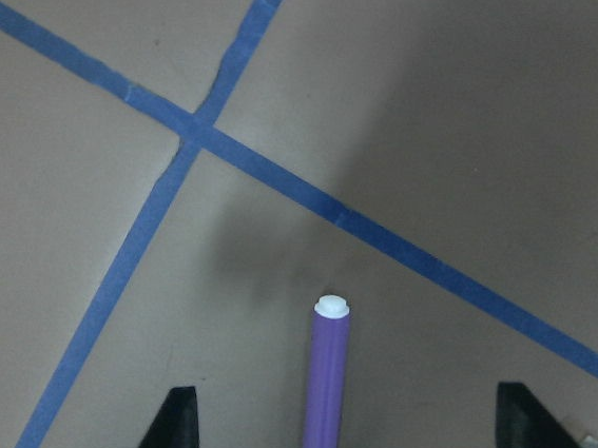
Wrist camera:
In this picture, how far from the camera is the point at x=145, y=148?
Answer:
0.205m, roughly.
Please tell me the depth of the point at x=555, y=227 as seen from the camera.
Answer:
Roughly 0.210m from the viewpoint.
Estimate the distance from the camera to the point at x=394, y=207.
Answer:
It's about 0.209m away.
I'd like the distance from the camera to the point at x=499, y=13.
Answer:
I'd estimate 0.192m.
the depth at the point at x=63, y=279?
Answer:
0.218m.
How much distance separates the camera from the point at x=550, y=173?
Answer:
About 0.205m from the camera.
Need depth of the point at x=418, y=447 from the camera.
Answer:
The depth is 0.234m.
